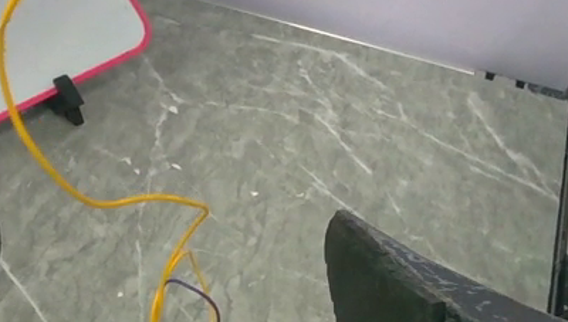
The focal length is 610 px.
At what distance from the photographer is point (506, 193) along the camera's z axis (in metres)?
0.512

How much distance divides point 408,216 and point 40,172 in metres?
0.285

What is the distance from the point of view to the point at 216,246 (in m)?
0.433

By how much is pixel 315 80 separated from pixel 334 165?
12.3cm

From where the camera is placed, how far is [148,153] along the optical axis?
49.6 centimetres

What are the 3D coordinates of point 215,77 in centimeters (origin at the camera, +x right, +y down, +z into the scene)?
(-6.8, -8.1, 58.8)

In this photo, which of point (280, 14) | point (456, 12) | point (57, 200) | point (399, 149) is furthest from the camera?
point (280, 14)

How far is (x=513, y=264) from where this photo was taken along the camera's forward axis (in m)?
0.457

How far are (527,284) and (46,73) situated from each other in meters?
0.393

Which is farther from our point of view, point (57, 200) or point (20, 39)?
point (20, 39)

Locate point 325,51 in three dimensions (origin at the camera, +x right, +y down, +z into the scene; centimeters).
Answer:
(4.0, -11.3, 64.4)

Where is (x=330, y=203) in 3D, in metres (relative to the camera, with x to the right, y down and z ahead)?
(0.033, 0.032, 0.480)

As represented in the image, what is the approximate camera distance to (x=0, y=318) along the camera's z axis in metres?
0.365

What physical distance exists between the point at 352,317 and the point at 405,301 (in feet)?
0.100

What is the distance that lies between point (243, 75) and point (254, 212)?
17.8 centimetres

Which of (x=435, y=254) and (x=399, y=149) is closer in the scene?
(x=435, y=254)

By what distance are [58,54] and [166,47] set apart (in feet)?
0.471

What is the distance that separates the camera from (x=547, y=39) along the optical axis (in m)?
0.659

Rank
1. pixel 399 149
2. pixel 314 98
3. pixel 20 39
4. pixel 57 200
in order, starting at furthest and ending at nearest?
pixel 314 98 → pixel 399 149 → pixel 20 39 → pixel 57 200

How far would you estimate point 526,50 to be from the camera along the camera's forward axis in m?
0.673

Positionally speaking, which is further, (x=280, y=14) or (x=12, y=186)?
(x=280, y=14)

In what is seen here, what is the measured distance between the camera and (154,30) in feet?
2.097

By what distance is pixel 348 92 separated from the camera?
0.593m
